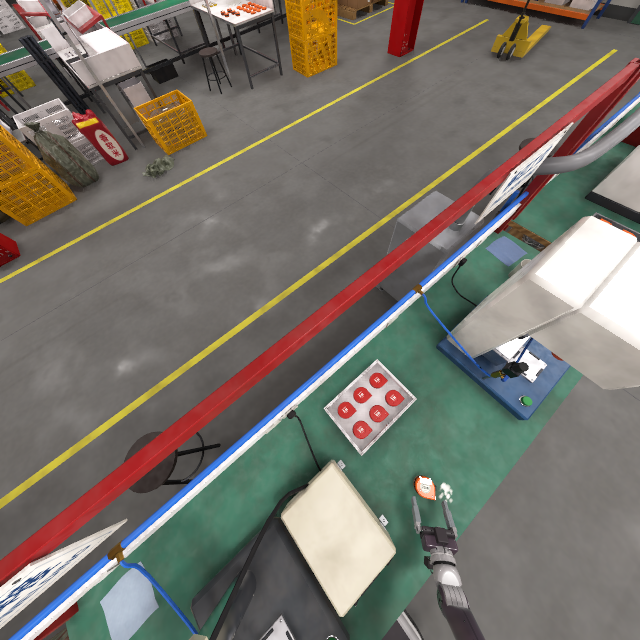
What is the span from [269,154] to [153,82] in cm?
353.4

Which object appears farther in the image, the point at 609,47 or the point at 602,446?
the point at 609,47

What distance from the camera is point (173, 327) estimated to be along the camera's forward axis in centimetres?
214.0

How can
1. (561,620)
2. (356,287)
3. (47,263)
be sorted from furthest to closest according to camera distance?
(47,263)
(561,620)
(356,287)

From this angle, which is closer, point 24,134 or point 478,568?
point 478,568

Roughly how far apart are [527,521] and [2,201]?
6040 millimetres

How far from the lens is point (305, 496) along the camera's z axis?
782 millimetres

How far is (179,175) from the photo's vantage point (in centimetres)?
309.2

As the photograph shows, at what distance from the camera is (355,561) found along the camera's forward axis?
0.706 meters

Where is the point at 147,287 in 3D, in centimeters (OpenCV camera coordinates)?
(-178.6, -33.7, 235.2)

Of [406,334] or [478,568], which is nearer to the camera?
[406,334]

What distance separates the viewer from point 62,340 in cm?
216.1

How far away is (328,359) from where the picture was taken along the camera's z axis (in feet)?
6.291

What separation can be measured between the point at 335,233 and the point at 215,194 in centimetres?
167.7

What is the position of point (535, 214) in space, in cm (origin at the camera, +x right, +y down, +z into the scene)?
(131.7, -64.5, 138.7)

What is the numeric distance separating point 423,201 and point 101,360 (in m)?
2.932

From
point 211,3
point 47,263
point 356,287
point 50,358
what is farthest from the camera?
point 211,3

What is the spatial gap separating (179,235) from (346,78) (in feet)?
13.104

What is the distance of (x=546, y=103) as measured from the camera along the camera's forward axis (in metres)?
3.214

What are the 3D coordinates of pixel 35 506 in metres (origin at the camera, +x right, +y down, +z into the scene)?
(-2.032, 1.332, 1.622)

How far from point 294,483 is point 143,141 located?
5.019m

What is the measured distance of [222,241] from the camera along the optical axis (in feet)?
8.350

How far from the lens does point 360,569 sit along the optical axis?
0.698 m
